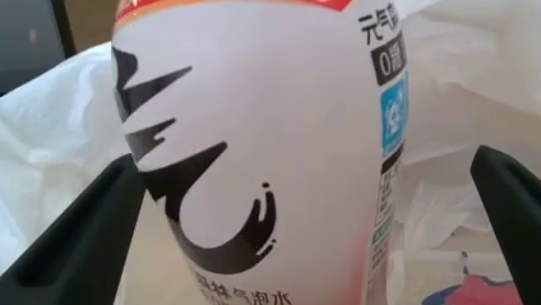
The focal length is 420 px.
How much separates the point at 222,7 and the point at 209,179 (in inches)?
1.28

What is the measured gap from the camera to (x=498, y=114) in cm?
19.6

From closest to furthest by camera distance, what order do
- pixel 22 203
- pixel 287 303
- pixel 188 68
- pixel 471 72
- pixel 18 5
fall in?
pixel 188 68 → pixel 287 303 → pixel 22 203 → pixel 471 72 → pixel 18 5

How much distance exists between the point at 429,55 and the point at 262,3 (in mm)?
126

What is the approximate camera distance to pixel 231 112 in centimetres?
7.8

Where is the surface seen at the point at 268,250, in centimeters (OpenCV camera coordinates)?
(0.0, 2.2, 9.1)

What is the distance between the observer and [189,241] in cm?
9.5

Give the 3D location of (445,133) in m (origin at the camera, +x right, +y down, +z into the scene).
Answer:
(0.097, -0.010, 0.228)

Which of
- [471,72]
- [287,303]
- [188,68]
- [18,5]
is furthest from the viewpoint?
[18,5]

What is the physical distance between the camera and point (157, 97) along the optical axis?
0.268 ft

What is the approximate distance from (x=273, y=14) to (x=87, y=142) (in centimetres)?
11.4

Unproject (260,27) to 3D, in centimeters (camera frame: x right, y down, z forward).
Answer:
(-0.2, -2.2, 7.6)

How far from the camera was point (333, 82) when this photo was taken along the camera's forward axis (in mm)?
80

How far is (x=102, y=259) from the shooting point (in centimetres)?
8.9

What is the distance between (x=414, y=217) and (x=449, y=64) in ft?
0.38

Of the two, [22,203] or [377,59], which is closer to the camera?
[377,59]

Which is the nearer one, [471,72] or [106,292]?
[106,292]

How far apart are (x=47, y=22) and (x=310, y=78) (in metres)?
0.31

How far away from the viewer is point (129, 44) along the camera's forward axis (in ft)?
0.28

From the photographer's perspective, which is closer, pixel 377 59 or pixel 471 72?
pixel 377 59

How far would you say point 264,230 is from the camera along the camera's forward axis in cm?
8.8

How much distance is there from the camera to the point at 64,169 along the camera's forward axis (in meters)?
0.15

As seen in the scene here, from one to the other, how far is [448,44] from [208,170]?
0.14m
